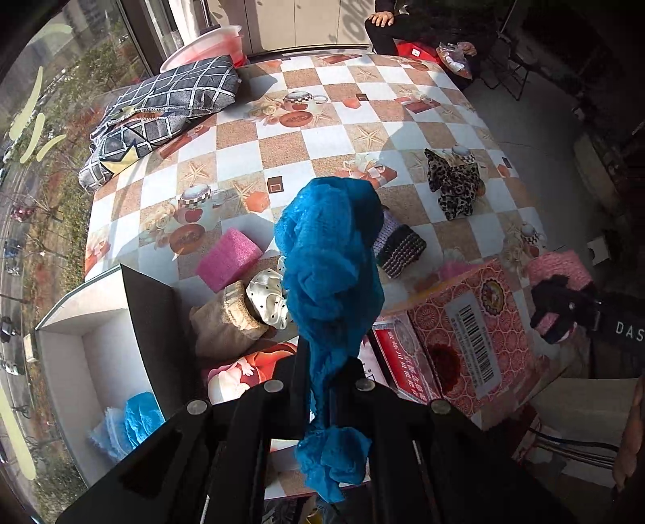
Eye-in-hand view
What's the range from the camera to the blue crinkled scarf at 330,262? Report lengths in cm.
~7.0 centimetres.
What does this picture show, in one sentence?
A black gripper holds up a piece of fabric over a table with a patterned covering, where several bundled cloths, an open box and other items are lying near a window.
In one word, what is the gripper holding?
Cloth
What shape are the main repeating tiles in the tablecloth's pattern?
They are square.
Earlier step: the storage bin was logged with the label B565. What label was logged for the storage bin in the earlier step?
The storage bin was logged with the label B565.
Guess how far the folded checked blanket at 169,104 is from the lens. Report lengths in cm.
~26.1 centimetres.
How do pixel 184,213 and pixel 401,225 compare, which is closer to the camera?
Pixel 401,225.
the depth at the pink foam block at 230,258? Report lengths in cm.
~26.0 centimetres.
